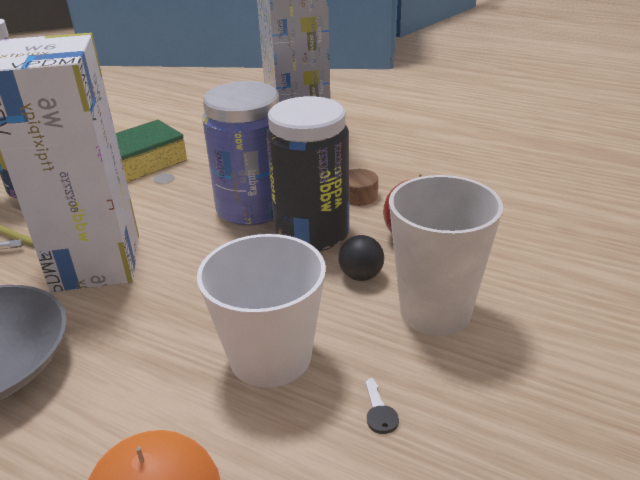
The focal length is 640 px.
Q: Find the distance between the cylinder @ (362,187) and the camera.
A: It's 64.9cm away.
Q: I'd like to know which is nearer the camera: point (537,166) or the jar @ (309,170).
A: The jar @ (309,170) is in front.
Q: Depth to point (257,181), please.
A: Point (257,181) sits about 60.5cm away.
